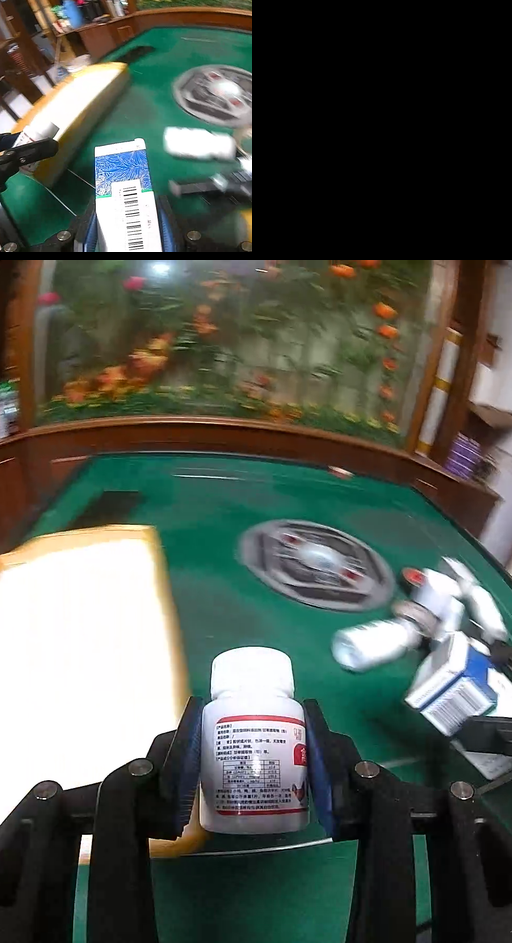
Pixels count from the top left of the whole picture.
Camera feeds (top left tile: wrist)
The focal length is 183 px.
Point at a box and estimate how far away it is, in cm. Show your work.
Location: (127, 199)
Opposite edges: (95, 205), (154, 198)
Size in the image = sqrt((154 - 95)**2 + (205 - 198)**2) = 59 px
Actual size ~ 3.5 cm
Distance = focal length * actual size / size in the image = 183 * 3.5 / 59 = 10.9 cm
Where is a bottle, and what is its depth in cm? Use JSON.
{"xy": [38, 134], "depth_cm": 16.2}
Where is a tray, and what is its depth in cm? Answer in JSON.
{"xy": [88, 107], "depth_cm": 28.7}
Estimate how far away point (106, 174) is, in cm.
11.2
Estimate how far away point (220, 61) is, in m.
0.35
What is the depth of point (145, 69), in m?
0.41
